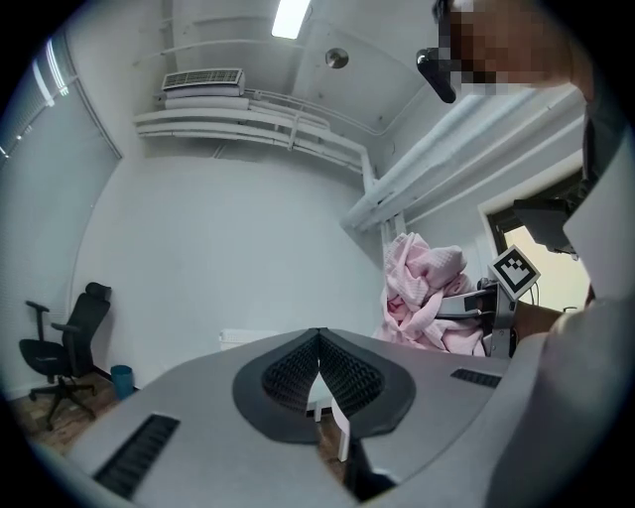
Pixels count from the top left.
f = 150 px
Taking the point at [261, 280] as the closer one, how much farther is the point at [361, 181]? From the viewpoint, the point at [361, 181] is farther than the point at [261, 280] by approximately 0.75 m.
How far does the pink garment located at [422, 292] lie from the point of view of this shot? Measured from the camera, the pink garment located at [422, 292] is 0.20 m away.
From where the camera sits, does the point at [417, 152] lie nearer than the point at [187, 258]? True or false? true
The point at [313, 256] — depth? The z-distance from the camera to the point at [313, 256] is 1.42 m.
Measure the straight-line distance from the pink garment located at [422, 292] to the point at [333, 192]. The point at [333, 192] lies at a distance from the pink garment located at [422, 292] of about 1.73 m.
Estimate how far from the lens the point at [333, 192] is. In camera coordinates, the point at [333, 192] has a depth of 1.73 m.
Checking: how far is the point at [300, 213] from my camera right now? The range from the camera to the point at [300, 213] is 1.50 m.
